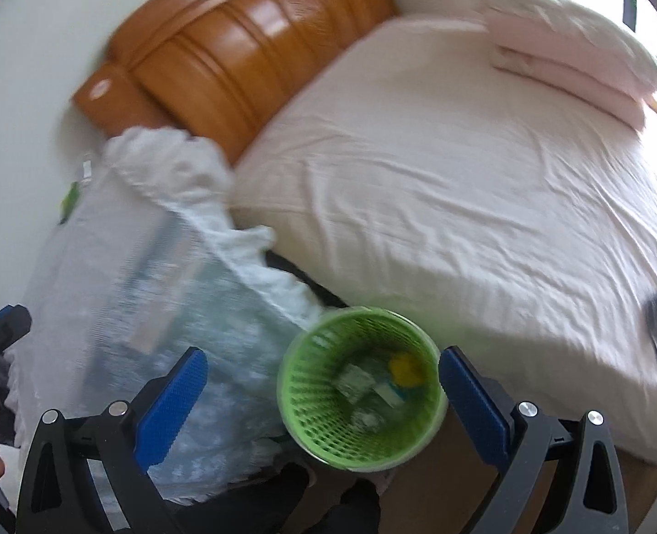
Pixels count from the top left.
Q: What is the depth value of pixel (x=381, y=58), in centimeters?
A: 81.6 cm
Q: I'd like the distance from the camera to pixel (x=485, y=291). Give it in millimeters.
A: 421 mm
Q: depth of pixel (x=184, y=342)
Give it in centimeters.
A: 31.9 cm
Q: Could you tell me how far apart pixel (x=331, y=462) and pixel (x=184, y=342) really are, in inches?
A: 11.2 in
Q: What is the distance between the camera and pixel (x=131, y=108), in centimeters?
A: 48.9 cm
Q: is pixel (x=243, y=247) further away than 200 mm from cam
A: Yep
